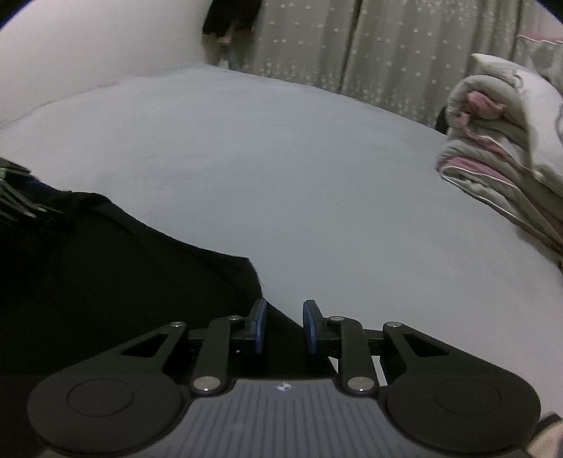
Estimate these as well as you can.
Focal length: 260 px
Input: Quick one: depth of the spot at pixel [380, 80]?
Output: Maybe 64.1 in.
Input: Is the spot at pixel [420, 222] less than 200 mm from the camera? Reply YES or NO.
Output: NO
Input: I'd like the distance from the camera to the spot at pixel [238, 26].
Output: About 66.1 in.
